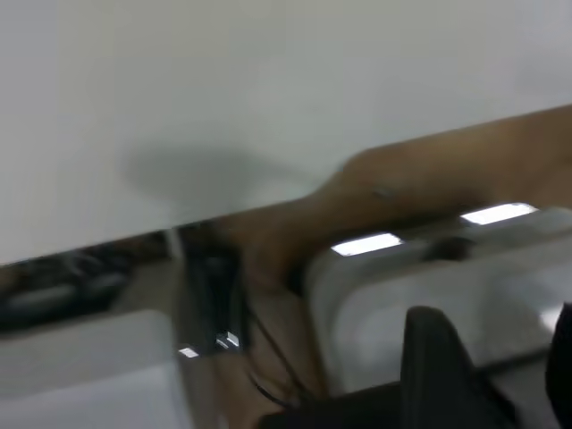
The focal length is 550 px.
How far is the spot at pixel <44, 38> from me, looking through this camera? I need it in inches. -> Roughly 14.9 in.
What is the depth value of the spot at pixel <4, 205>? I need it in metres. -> Roughly 0.390 m.
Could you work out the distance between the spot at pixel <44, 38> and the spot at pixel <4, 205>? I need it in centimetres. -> Roughly 11.9 cm.
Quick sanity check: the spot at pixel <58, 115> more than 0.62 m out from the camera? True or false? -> False.
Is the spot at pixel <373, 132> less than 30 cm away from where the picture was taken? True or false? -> False.
